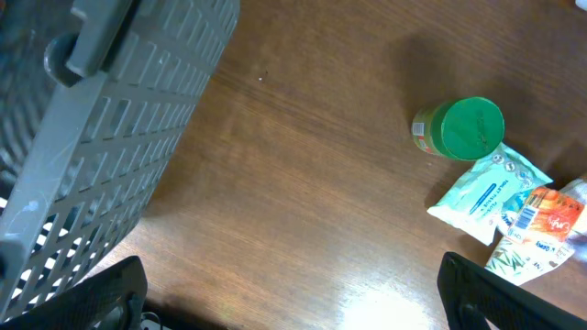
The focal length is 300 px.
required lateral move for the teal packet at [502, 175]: Right
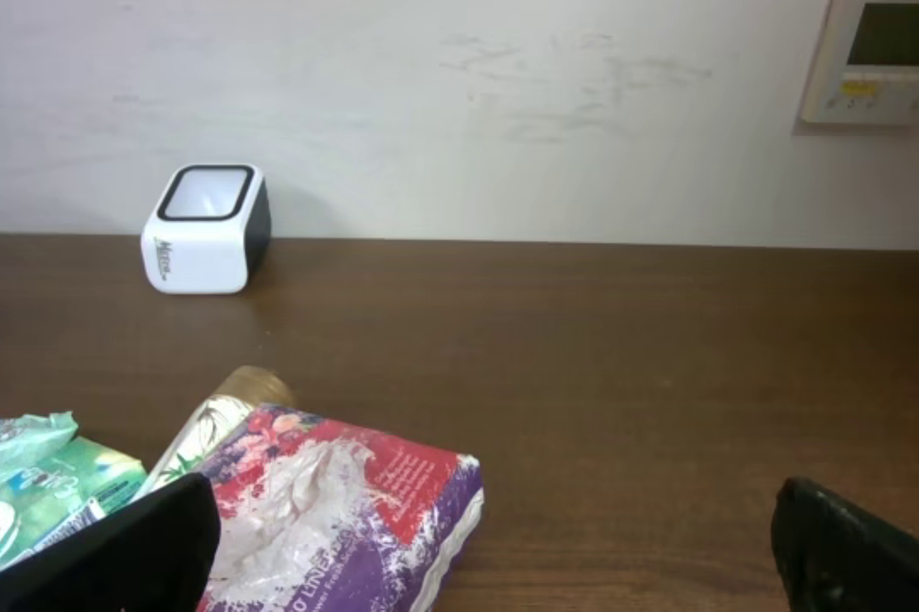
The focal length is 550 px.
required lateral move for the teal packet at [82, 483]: Left
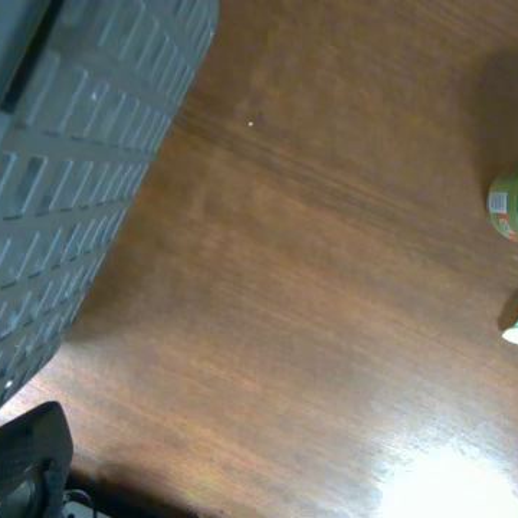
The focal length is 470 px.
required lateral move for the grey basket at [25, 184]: Left
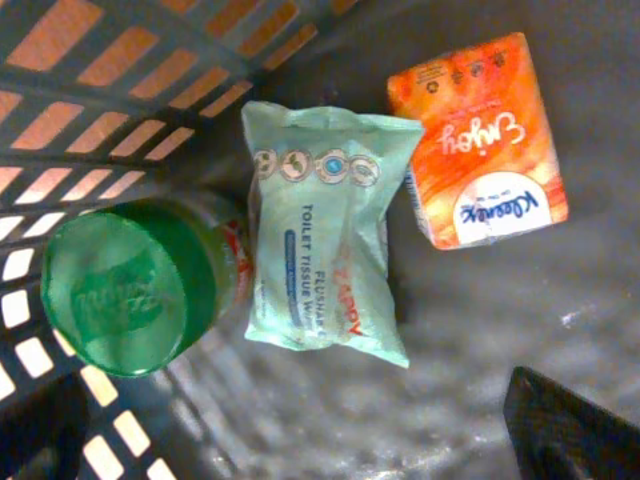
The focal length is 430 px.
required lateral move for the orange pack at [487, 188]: Right
